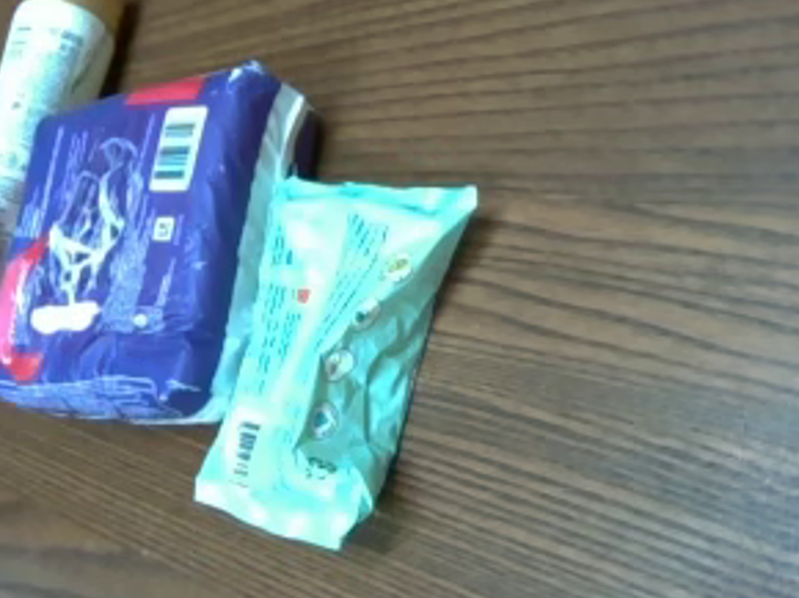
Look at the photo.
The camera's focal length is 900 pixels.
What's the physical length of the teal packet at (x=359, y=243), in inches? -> Around 4.8 inches.
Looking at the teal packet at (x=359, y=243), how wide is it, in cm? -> Around 5.8 centimetres.
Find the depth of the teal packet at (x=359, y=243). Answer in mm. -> Around 305 millimetres.
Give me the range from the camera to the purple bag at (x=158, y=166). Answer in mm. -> Around 328 millimetres.
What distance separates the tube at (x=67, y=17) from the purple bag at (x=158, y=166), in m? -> Around 0.123 metres.
